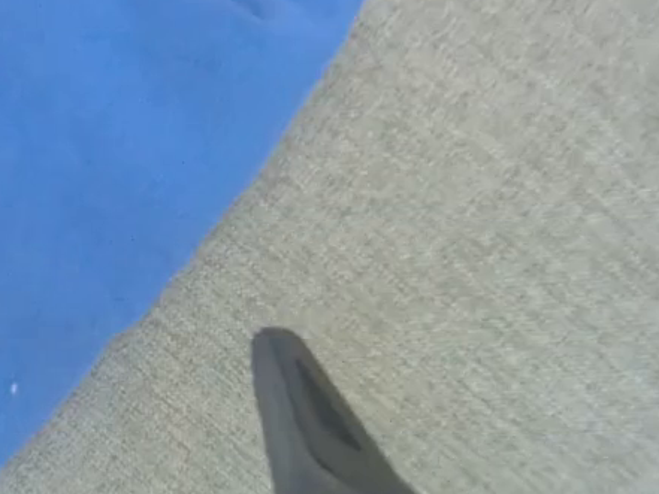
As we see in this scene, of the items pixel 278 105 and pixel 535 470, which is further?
pixel 535 470

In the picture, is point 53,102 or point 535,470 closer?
point 53,102

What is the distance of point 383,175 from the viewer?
0.149 meters

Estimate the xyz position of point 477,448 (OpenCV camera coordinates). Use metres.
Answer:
(0.027, 0.038, 0.155)

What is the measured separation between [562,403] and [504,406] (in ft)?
0.033

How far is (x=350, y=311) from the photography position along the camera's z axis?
150 millimetres

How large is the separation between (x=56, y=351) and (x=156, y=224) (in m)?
0.035

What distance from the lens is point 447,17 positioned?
14.8 centimetres

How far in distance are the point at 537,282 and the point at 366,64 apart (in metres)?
0.050

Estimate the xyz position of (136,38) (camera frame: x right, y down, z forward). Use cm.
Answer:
(-3.3, -3.7, 12.9)

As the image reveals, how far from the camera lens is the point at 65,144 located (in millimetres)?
132

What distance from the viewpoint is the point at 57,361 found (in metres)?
0.144

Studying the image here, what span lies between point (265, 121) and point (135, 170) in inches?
0.97

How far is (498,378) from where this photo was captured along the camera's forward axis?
154 millimetres

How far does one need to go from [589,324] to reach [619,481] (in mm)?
30

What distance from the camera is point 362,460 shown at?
0.283ft

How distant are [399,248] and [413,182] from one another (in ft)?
0.041

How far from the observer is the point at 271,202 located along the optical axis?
0.483 ft

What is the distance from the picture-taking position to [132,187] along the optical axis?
0.443ft

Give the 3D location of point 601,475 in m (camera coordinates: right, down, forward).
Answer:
(0.048, 0.043, 0.158)
